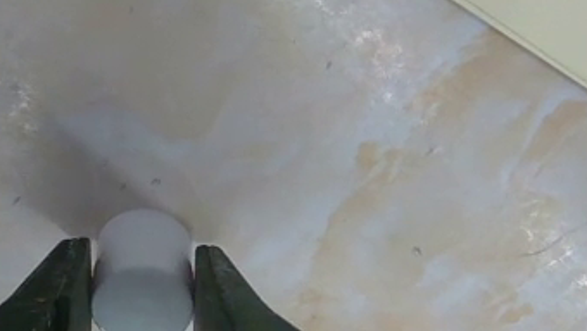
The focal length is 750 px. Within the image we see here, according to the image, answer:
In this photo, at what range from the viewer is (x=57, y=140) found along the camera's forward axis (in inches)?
5.50

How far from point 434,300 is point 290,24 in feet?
0.23

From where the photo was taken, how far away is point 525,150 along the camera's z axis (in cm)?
15.7

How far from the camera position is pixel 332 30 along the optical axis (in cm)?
13.8

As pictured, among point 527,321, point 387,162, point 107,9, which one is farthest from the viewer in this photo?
point 527,321

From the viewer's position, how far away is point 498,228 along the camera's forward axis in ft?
0.54

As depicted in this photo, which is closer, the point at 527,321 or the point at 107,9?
the point at 107,9

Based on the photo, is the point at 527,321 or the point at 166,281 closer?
the point at 166,281

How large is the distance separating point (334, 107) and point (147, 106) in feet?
0.12

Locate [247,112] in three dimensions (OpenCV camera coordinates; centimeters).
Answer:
(-0.9, -1.0, 14.3)

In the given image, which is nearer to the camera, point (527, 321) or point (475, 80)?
point (475, 80)

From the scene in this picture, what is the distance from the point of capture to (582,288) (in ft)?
0.57

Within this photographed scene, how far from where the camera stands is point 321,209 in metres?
0.16

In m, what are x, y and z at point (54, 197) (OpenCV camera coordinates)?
(-0.048, 0.006, 0.145)

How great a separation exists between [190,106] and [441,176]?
2.05 inches

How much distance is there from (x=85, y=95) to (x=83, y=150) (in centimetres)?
1.2

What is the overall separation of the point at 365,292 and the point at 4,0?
9.6 centimetres

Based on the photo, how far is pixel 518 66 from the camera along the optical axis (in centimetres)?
14.8

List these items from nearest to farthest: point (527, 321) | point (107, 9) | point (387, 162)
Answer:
point (107, 9) < point (387, 162) < point (527, 321)

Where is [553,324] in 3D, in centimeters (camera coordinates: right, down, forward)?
(5.6, 3.5, 17.9)

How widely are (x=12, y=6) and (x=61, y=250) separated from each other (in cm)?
4.5

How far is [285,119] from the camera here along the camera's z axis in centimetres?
14.5

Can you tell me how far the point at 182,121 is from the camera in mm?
142
